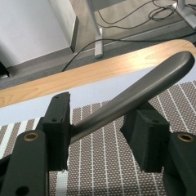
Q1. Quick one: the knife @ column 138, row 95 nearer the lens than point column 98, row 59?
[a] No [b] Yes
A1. b

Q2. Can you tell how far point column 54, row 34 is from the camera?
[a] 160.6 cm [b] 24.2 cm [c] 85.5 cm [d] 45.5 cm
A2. a

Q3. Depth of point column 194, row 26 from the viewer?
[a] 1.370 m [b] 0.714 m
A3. a

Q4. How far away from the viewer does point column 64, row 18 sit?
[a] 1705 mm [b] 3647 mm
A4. a

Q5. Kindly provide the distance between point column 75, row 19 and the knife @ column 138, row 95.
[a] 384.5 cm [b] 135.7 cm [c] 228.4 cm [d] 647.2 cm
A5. c

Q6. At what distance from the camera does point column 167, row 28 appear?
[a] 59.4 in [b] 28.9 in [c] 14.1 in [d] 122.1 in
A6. a

